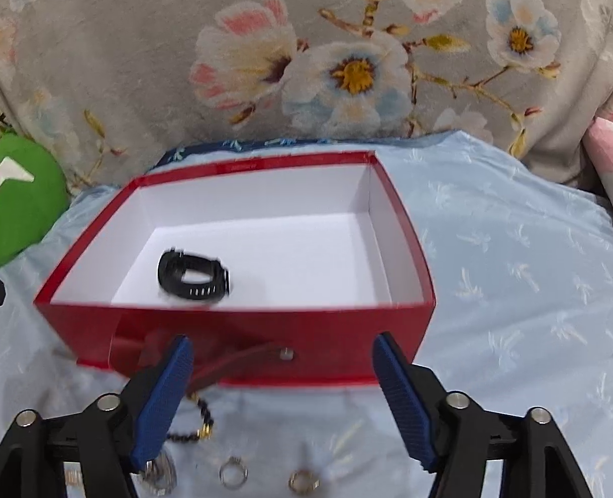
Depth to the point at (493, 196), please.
16.2in.
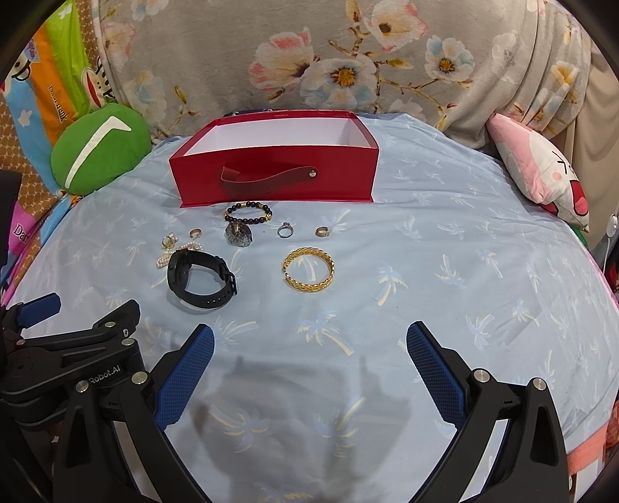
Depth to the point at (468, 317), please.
8.7in.
